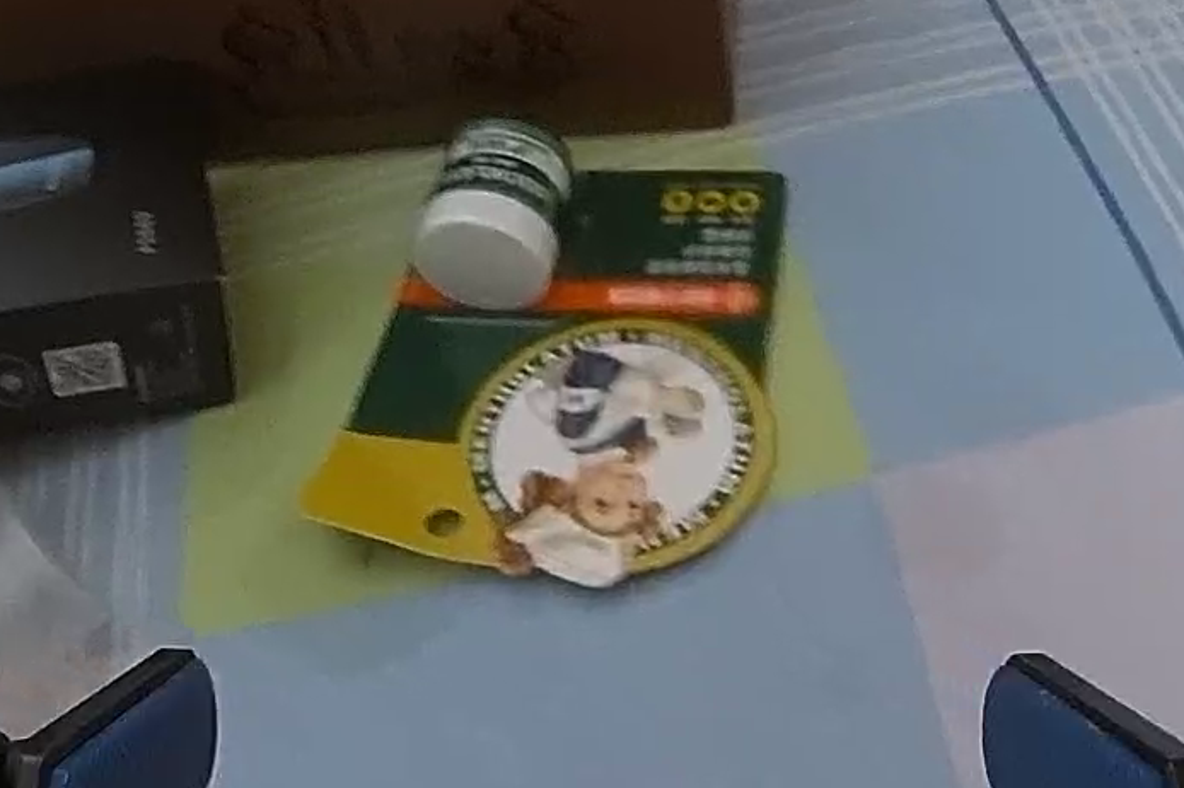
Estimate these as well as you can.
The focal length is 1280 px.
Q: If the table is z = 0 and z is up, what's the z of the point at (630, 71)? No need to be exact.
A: It's 2 centimeters up.
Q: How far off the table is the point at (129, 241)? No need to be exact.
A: It's 5 centimeters up.
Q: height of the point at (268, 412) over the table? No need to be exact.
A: It's 0 centimeters up.
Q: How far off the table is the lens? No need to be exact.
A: The camera is at 23 centimeters.
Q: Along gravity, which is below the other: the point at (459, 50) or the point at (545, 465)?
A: The point at (545, 465) is lower.
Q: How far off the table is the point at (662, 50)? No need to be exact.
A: It's 3 centimeters up.
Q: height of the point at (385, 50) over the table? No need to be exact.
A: It's 3 centimeters up.
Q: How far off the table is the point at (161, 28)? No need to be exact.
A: Its height is 5 centimeters.
